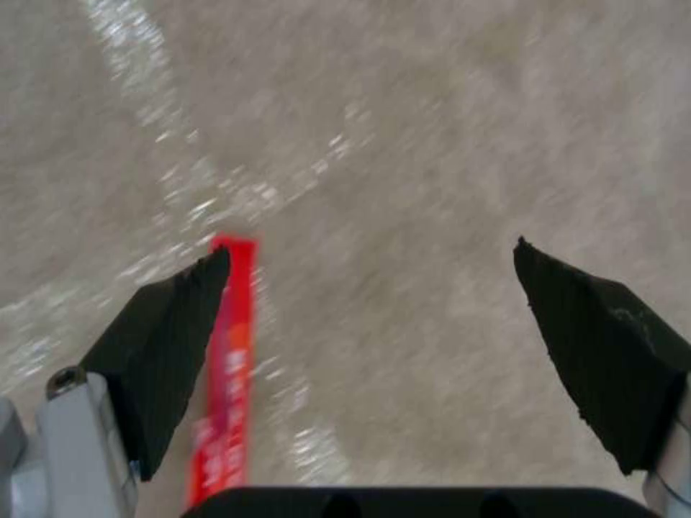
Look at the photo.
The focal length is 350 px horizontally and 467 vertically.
<question>What distance separates the spot at pixel (545, 470) from the camera, in centimeters? Roughly is fine. Number only.</question>
<answer>42</answer>
<question>Tell me by how much the spot at pixel (427, 246) is farther from the camera than the spot at pixel (7, 103). Report lengths in centimeters. Roughly is fine. Number only.</question>
<answer>12</answer>
<question>What's the distance to the spot at pixel (644, 202) from the camera position, in centimeters? Roughly is fine. Number only.</question>
<answer>54</answer>
